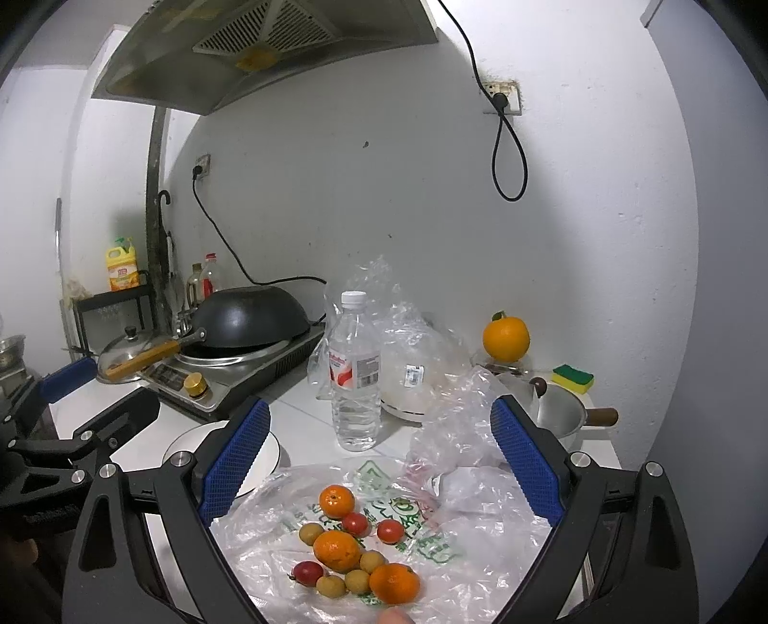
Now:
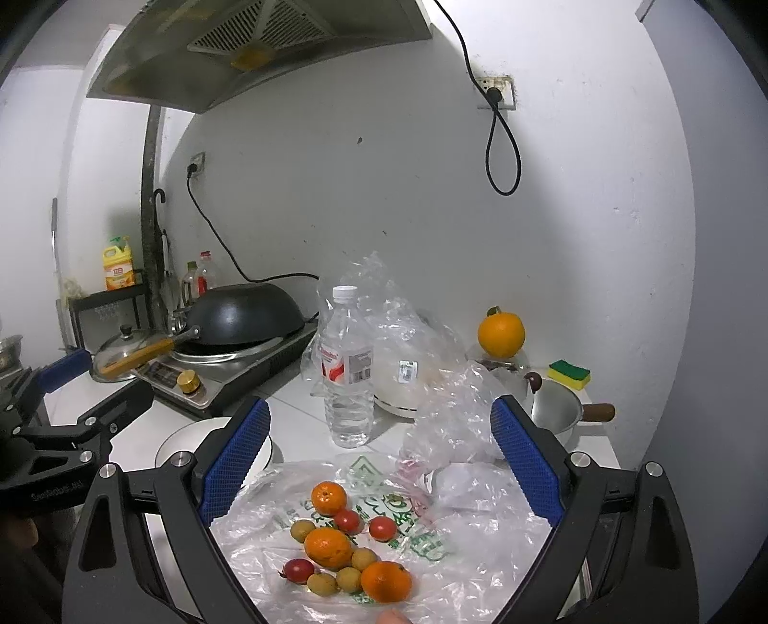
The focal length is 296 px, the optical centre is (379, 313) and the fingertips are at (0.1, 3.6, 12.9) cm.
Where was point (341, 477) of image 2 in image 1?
[349, 481]
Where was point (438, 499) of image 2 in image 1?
[446, 503]
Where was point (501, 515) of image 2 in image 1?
[507, 518]
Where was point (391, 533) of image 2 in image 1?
[399, 535]
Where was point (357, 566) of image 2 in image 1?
[365, 568]
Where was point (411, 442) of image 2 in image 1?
[418, 446]
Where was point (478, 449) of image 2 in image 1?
[485, 453]
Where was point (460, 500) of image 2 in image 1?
[467, 504]
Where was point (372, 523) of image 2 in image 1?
[380, 526]
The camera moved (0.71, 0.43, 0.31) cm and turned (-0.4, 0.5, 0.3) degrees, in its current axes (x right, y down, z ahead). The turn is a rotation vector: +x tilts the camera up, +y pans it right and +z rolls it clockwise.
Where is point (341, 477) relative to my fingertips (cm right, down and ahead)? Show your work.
Match in image 1: (349, 481)
Lens distortion: too large to triangulate
Estimated depth: about 30.6 cm
Right of the camera: about -4.4 cm
Down from the camera: about 19.1 cm
Offset = (right, down, depth) - fingertips = (-4.4, 19.1, 30.6) - (0.1, 3.6, 12.9) = (-4.5, 15.5, 17.7) cm
Between the fingers? no
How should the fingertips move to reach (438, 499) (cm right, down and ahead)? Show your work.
Match in image 1: (446, 503)
Lens distortion: too large to triangulate
Estimated depth: about 25.2 cm
Right of the camera: about 6.0 cm
Down from the camera: about 18.8 cm
Offset = (right, down, depth) - fingertips = (6.0, 18.8, 25.2) - (0.1, 3.6, 12.9) = (5.9, 15.2, 12.3) cm
Between the fingers? no
